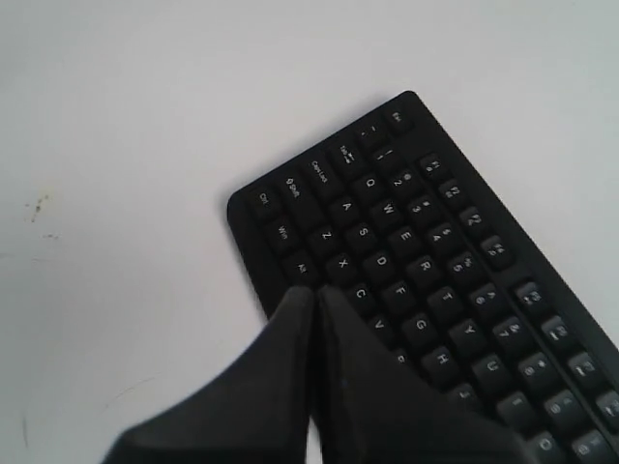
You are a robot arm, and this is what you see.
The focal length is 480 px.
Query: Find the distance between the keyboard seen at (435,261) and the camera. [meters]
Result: About 0.259 m.
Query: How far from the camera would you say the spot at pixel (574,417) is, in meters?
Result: About 0.223 m.
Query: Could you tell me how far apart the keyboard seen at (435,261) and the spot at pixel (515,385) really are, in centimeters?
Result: About 7.0 cm.
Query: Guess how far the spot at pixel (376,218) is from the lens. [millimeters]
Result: About 272 mm.
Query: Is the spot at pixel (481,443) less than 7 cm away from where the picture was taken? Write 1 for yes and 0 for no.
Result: 1
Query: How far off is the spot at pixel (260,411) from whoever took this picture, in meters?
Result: About 0.062 m.
